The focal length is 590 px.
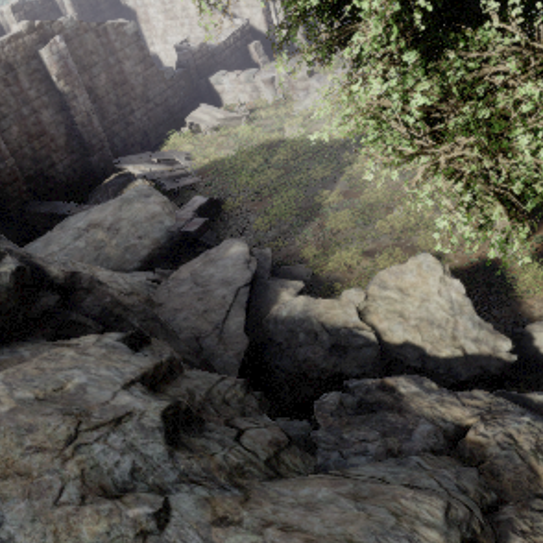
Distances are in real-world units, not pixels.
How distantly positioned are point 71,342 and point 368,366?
220 inches

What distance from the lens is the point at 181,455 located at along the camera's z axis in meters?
5.69

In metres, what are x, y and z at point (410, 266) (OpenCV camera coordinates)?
(2.87, -0.04, 12.28)

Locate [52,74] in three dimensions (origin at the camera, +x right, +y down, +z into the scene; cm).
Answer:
(-983, -866, 2750)

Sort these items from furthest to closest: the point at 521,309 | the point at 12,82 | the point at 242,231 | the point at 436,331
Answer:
the point at 12,82 → the point at 242,231 → the point at 521,309 → the point at 436,331

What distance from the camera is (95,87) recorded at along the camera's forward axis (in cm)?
2985

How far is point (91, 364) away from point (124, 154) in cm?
2596

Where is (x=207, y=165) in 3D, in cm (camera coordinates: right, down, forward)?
(-299, -482, 2825)

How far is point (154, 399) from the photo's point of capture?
20.8 feet

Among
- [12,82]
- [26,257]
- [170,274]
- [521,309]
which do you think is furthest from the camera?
[12,82]

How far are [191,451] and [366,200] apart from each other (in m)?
15.4

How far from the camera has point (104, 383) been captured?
6.80 meters

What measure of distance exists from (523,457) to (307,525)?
10.0 feet

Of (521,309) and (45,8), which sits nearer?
(521,309)

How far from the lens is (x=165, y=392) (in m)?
7.25

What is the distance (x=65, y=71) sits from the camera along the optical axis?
2794cm

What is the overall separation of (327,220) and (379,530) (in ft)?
52.9

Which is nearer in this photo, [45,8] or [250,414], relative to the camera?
[250,414]

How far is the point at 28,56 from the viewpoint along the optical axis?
26799 mm

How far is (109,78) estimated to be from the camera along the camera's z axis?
30.5 m

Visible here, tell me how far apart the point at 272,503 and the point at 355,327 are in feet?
23.7

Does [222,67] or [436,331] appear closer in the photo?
[436,331]

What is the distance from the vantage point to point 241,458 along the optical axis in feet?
19.3
